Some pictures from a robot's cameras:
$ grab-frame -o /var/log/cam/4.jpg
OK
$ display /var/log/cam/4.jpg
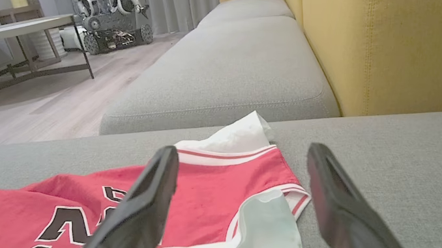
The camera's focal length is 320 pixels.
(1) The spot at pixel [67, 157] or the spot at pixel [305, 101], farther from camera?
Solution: The spot at pixel [305, 101].
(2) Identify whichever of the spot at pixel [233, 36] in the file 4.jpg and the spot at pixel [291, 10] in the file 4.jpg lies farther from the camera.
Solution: The spot at pixel [291, 10] in the file 4.jpg.
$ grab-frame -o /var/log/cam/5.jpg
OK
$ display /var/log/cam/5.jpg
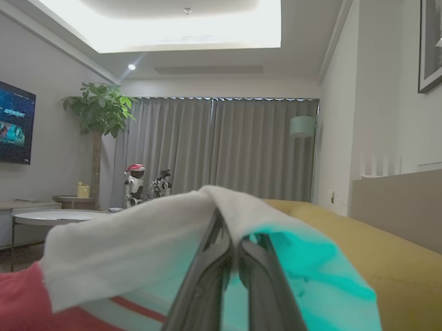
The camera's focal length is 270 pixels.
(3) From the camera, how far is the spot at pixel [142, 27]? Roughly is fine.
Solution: 3240 millimetres.
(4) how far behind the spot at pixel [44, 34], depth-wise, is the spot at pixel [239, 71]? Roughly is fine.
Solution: 815 millimetres.
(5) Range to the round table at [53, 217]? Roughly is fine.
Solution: 2130 millimetres.
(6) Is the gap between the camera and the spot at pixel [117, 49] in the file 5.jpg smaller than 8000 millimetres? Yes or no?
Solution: Yes.
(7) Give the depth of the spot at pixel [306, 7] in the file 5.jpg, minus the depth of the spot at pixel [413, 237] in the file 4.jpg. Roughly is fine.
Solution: 2186 millimetres.
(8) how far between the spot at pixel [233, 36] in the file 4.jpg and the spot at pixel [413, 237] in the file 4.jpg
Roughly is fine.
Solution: 1052 millimetres.
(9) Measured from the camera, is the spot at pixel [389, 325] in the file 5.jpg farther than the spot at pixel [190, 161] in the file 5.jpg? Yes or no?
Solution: No.
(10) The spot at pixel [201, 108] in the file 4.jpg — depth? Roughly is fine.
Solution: 713 millimetres.
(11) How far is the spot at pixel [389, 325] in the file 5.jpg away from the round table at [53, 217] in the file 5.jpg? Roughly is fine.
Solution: 2350 millimetres.
